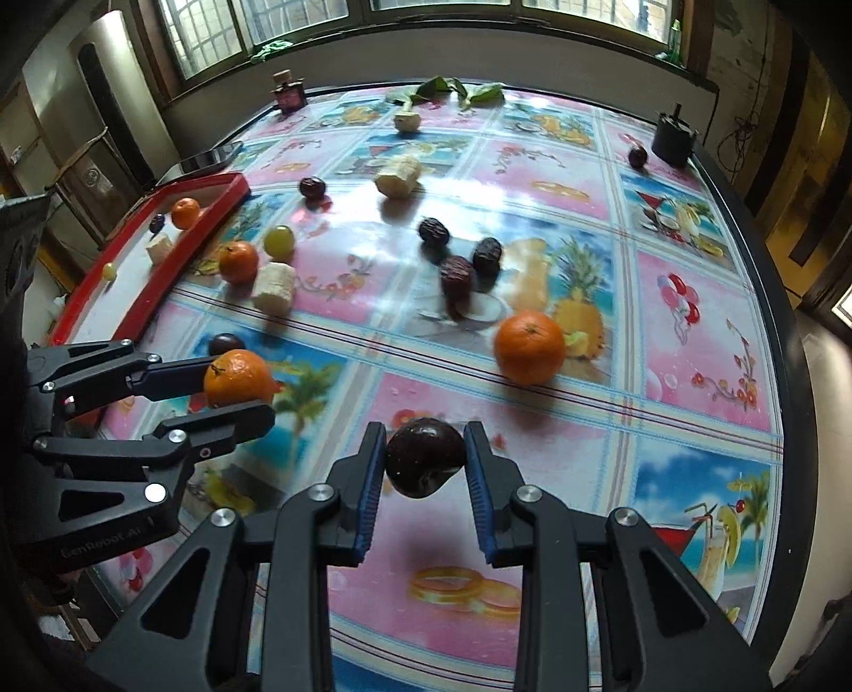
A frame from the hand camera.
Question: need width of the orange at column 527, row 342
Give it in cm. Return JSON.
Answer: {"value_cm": 3.4}

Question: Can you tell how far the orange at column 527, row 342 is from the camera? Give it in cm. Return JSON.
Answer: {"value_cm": 14.1}

